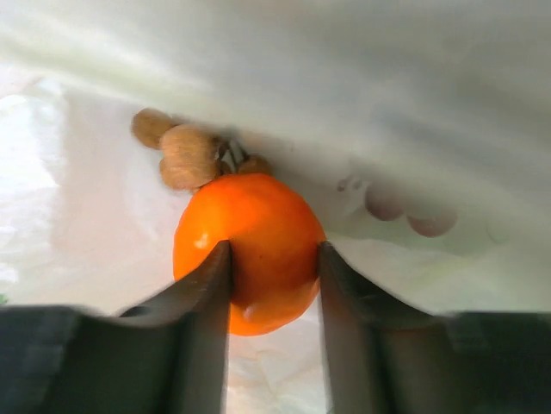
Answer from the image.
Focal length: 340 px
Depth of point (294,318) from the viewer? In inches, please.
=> 6.1 inches from the camera.
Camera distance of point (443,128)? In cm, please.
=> 17.1 centimetres.
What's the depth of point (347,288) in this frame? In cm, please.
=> Depth: 9.0 centimetres.
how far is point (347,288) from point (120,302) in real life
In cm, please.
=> Straight line: 19.2 centimetres.
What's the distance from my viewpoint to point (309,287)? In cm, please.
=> Approximately 14.8 centimetres.
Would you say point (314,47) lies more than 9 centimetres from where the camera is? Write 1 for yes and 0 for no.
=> 1
